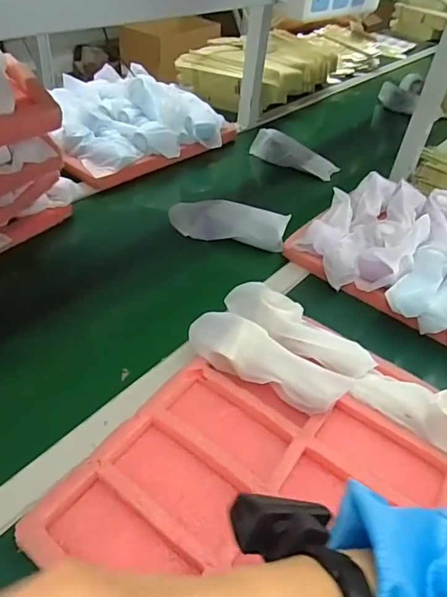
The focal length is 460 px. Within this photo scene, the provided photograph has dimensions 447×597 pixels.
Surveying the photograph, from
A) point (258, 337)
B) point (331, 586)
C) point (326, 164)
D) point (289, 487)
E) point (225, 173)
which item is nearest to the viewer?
point (331, 586)

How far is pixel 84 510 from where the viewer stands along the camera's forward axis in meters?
0.442

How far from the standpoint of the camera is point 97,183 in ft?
3.001

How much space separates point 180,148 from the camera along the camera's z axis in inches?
40.86

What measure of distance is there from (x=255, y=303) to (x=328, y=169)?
0.569m

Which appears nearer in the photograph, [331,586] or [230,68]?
[331,586]

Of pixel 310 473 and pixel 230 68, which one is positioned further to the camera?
pixel 230 68

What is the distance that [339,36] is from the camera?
5.978 feet

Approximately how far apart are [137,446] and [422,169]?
88.5cm

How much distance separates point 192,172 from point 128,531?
33.89 inches

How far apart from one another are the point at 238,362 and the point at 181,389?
0.248ft

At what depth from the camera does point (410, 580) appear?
25.1cm

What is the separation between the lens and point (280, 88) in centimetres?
129.7

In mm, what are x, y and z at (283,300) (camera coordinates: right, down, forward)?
(82, 2, 628)

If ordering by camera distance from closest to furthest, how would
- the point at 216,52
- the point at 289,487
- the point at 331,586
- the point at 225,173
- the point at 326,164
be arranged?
the point at 331,586
the point at 289,487
the point at 326,164
the point at 225,173
the point at 216,52

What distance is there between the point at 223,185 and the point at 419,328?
2.228 ft

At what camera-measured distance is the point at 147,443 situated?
1.667ft

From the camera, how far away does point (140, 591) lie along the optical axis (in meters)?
0.179

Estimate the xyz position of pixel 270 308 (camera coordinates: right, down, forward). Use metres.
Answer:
(0.062, 0.012, 0.598)

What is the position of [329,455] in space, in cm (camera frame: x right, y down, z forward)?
(11.5, 17.1, 49.8)

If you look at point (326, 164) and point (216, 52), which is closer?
point (326, 164)

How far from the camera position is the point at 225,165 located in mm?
1192

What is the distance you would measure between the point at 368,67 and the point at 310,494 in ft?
5.642
